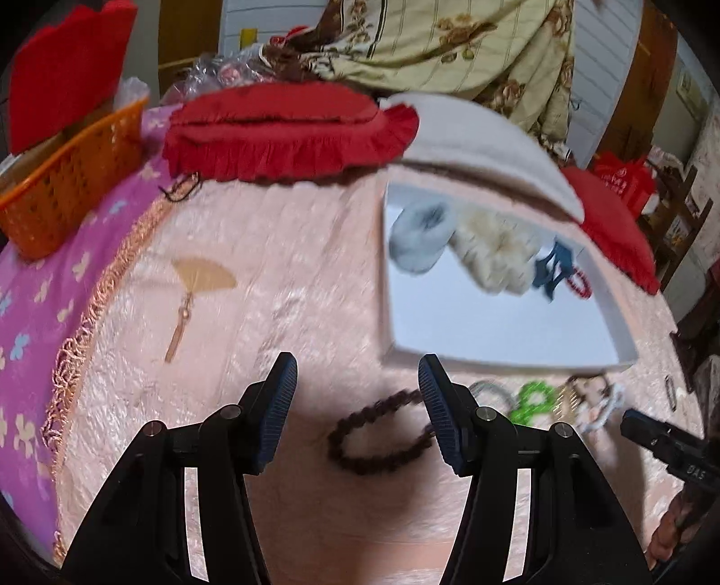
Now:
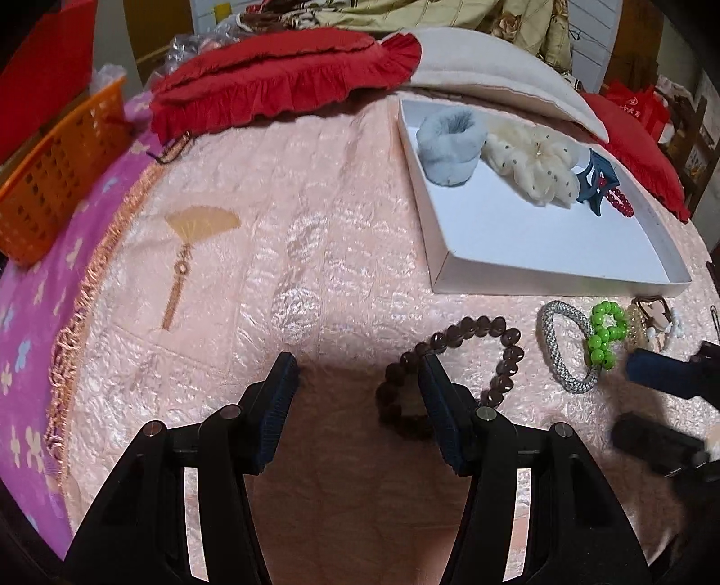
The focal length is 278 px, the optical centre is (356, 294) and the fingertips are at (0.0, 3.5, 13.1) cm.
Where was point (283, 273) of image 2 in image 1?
[267, 336]
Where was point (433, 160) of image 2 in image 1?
[401, 251]
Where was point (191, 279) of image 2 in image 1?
[191, 324]
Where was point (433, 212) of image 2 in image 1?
[389, 304]
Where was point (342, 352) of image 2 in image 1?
[305, 404]
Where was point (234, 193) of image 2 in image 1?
[232, 252]
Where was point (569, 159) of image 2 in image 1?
[530, 249]
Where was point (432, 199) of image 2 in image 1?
[390, 292]
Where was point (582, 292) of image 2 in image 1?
[513, 374]
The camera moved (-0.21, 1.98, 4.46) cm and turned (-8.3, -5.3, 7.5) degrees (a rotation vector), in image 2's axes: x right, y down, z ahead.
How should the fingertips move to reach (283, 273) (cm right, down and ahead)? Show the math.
In image 1: (267, 336)
Lens distortion: too large to triangulate
Depth by eye ~ 15.0 cm
Right of the camera = (x - centre x) * depth / focal length = (283 - 356) * 15.0 / 278 = -3.9 cm
Down from the camera = (y - centre y) * depth / focal length = (273 - 294) * 15.0 / 278 = -1.1 cm
Offset = (right, down, depth) - fingertips = (-3.9, -1.1, 15.0) - (0.0, 3.5, 13.1) = (-3.9, -4.6, 1.9) cm
Between the fingers? no
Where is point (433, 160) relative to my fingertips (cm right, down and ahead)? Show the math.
In image 1: (401, 251)
Lens distortion: too large to triangulate
Depth by eye ~ 17.7 cm
Right of the camera ~ 5.5 cm
Down from the camera ~ -9.6 cm
Offset = (right, down, depth) - fingertips = (5.5, -9.6, 17.7) - (0.0, 3.5, 13.1) = (5.5, -13.1, 4.6) cm
Between the fingers? no
